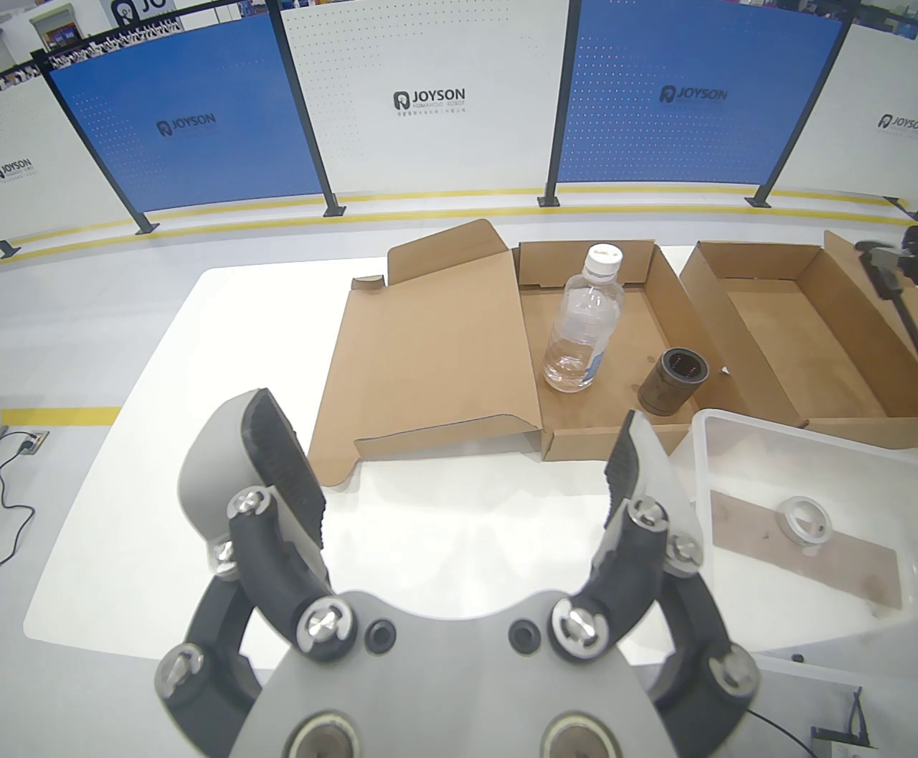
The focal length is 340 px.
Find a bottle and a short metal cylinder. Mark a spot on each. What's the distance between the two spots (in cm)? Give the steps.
Bottle: pixel (591, 306), depth ~ 32.6 cm
Short metal cylinder: pixel (680, 370), depth ~ 38.6 cm
Gap across the image ~ 14.0 cm
Depth gap = 38.6 - 32.6 = 6.0 cm
Straight-line distance = sqrt(gap across the image**2 + depth gap**2) = sqrt(14.0**2 + 6.0**2) = 15.2 cm
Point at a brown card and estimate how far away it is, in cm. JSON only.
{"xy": [747, 522], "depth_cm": 33.8}
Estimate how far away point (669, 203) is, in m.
2.17
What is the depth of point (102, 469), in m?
0.41
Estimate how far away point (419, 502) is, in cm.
37.1
